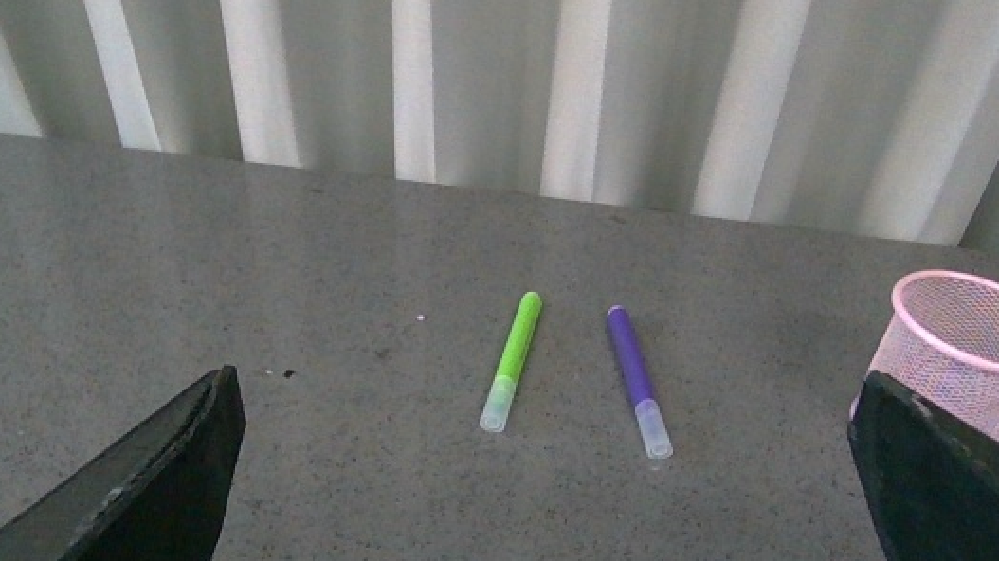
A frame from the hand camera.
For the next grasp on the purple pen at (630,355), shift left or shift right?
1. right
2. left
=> 1
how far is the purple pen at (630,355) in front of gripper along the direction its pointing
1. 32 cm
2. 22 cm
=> 1
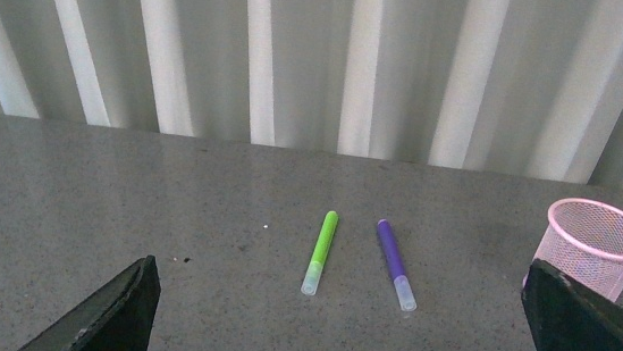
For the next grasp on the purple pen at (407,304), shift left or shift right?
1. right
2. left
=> 1
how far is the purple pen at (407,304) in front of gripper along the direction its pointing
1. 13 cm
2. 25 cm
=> 2
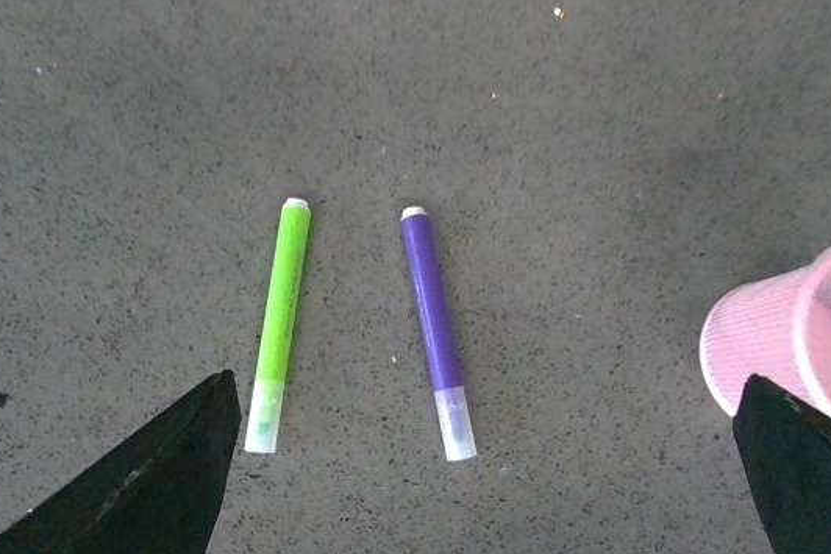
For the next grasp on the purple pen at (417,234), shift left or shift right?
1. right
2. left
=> 2
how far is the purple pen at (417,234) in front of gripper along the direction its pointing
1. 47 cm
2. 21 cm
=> 2
